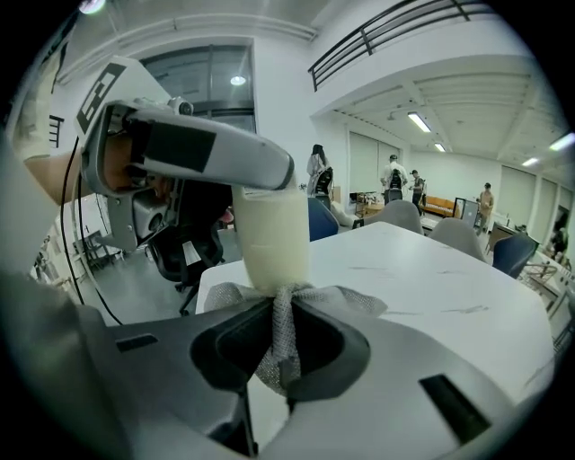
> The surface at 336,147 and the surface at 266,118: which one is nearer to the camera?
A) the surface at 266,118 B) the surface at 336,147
A
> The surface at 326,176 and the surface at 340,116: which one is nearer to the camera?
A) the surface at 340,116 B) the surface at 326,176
B
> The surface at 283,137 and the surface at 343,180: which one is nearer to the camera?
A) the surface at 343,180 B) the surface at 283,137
B
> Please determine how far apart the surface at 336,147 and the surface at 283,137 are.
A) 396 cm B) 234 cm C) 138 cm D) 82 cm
C
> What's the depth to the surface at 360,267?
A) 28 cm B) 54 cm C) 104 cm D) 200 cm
A
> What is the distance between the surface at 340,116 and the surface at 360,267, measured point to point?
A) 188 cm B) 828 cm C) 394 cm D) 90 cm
C
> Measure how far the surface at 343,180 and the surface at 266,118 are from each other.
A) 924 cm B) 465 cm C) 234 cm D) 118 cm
C
